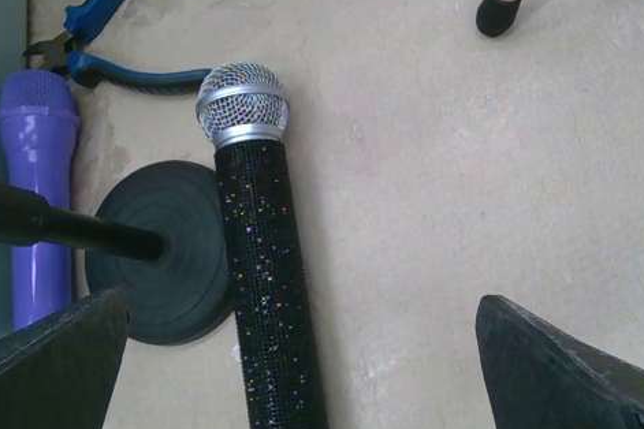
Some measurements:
Relative to the gripper, is the cylindrical glitter-black microphone at [244, 111] on the left? Yes or no?
Yes.
How much space is there between your fingertips and the purple plastic microphone at [38, 120]? Tell me briefly.
Something like 28.1 cm.
Does the round-base mic stand at [151, 241] appear on the right-hand side relative to the gripper? Yes or no?
No.
What is the remaining forward travel for the fingers to reach the round-base mic stand at [151, 241]? Tell me briefly.
About 12.5 cm along the axis.
